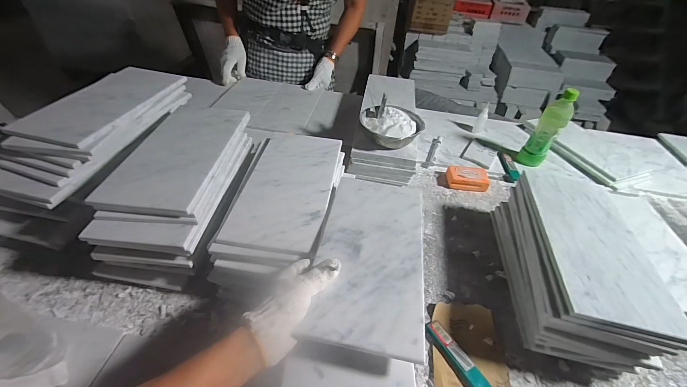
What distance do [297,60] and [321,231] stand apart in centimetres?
81.2

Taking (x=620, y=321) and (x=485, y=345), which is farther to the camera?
(x=485, y=345)

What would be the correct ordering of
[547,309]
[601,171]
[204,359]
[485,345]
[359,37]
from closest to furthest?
[204,359], [547,309], [485,345], [601,171], [359,37]

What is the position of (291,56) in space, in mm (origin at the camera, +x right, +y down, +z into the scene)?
(-183, -476, 1052)

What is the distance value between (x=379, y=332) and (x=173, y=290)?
363 mm

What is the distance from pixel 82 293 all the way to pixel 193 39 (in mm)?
1912

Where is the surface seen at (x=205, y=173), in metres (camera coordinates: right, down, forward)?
(-0.231, -0.033, 0.506)

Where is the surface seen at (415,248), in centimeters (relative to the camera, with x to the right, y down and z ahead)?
(10.7, 8.1, 44.7)

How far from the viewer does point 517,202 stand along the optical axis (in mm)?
604

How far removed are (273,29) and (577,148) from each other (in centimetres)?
102.2

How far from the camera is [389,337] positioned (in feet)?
1.125

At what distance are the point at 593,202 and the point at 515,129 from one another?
51.7 centimetres

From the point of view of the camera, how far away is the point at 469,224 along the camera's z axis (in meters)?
0.681

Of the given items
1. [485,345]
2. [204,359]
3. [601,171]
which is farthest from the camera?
[601,171]

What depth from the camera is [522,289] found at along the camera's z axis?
50.9 centimetres

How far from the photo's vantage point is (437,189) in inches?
29.80

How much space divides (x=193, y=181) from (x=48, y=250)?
31.7 centimetres

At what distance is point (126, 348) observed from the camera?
1.417 ft

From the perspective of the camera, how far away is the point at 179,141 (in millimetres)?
560

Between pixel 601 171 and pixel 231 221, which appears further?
pixel 601 171

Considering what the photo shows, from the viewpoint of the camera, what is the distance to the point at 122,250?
0.458 m

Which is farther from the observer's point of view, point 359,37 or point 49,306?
point 359,37

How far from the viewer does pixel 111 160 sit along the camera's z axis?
575mm
